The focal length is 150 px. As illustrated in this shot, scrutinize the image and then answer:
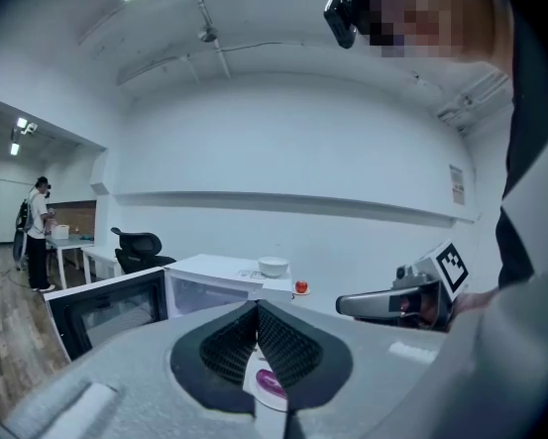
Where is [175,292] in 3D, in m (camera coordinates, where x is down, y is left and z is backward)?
(0.266, 0.351, -0.439)

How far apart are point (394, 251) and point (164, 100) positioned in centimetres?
360.8

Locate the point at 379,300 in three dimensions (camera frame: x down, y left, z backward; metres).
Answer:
(0.091, -0.124, -0.143)

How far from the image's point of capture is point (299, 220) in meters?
1.529

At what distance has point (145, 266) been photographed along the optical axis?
65.6 cm

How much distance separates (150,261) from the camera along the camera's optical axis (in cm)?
66.8

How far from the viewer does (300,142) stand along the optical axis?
143.7 cm

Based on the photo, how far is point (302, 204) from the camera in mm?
1537

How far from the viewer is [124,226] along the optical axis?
1561mm

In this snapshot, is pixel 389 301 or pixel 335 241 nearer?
pixel 389 301

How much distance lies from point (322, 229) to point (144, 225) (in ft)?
7.202

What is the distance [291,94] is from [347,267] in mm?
2020

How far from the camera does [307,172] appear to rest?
55.95 inches

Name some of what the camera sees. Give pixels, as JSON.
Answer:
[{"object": "eggplant", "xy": [271, 382]}]

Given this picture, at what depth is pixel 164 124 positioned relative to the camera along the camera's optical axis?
1489mm

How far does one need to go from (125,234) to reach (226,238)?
988 millimetres

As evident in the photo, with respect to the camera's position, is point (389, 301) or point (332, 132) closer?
point (389, 301)
